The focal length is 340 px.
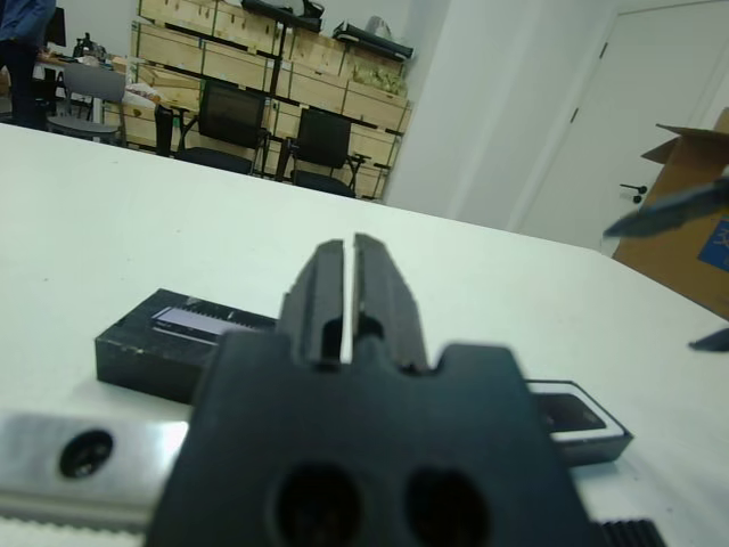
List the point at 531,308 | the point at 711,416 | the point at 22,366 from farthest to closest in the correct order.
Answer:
the point at 531,308 > the point at 711,416 > the point at 22,366

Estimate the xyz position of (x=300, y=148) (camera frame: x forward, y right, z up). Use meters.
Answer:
(2.638, -0.374, 0.999)

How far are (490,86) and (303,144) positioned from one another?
1496mm

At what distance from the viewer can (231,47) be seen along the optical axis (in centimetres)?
263.9

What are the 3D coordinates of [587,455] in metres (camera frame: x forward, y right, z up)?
(0.198, 0.143, -0.107)

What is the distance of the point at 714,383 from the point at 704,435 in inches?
5.91

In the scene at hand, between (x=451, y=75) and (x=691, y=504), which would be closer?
(x=691, y=504)

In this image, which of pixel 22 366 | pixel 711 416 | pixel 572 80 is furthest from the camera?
pixel 572 80

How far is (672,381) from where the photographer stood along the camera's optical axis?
1.106 ft

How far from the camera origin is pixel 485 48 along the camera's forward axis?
2450mm

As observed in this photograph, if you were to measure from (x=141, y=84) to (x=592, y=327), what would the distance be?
135.46 inches

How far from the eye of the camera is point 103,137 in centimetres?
237.0

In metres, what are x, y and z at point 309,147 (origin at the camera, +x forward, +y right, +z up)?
(2.646, -0.304, 1.012)

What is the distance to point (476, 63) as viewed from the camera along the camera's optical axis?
2.493 m

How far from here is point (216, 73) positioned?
2.700 m

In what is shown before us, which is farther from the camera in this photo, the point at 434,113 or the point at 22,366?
the point at 434,113

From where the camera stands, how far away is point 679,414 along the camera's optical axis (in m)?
0.285

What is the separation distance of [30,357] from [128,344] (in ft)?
0.212

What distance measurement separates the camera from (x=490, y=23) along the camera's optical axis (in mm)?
2379

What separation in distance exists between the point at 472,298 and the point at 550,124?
2933 mm

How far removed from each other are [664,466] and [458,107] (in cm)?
289.3

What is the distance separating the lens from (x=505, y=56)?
2460 millimetres
